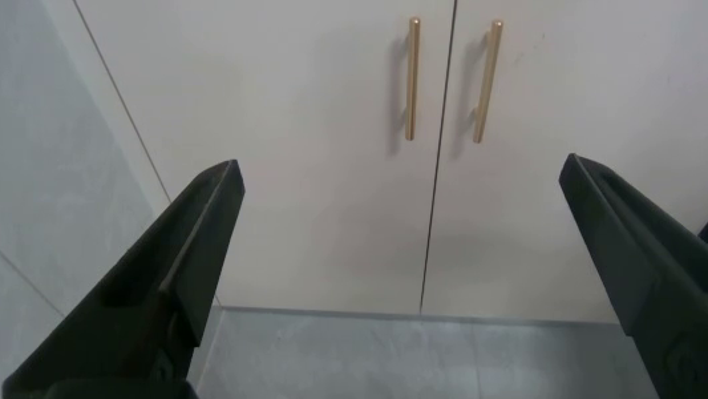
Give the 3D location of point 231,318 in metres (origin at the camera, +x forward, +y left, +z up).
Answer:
(0.959, 0.265, -0.257)

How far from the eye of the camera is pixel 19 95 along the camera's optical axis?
43.7cm

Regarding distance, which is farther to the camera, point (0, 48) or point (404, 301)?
point (404, 301)

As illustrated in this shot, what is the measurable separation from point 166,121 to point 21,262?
0.208 m

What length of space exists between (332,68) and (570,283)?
54.9cm

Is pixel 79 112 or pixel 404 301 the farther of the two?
pixel 404 301

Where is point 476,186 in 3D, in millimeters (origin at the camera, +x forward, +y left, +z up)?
(575, -163, 18)

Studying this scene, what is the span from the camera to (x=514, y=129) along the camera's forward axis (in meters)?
0.502

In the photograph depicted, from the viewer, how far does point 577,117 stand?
0.483m

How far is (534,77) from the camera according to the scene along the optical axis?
0.451 meters

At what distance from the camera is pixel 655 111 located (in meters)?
0.469

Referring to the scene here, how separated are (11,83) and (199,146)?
192mm

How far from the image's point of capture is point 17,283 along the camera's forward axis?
450 mm

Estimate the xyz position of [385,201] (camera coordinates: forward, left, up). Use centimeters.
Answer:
(60.8, -4.4, -0.2)

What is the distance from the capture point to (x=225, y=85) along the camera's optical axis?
0.489 metres

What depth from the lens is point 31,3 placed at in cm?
43.7

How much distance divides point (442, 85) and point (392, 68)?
0.195 feet

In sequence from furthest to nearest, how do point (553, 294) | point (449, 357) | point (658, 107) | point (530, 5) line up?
point (449, 357) > point (553, 294) > point (658, 107) > point (530, 5)

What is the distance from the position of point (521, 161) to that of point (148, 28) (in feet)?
1.469

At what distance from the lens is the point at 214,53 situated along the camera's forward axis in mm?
461

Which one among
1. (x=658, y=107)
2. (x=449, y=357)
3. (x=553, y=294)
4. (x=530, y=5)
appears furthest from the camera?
(x=449, y=357)

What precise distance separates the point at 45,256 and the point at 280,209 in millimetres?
278

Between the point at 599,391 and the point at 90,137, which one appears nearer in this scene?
the point at 90,137
